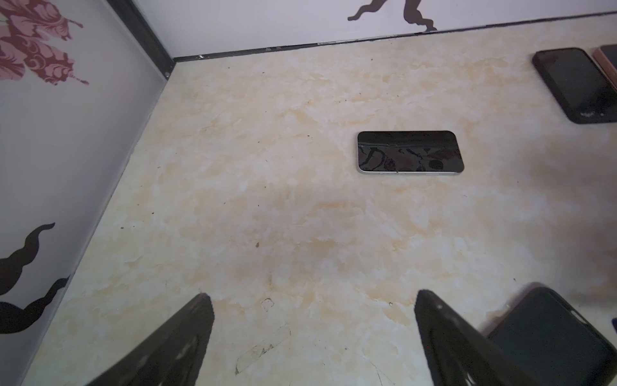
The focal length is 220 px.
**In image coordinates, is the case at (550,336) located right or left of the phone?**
right

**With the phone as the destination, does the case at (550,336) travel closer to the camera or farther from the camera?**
farther

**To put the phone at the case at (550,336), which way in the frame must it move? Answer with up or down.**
down

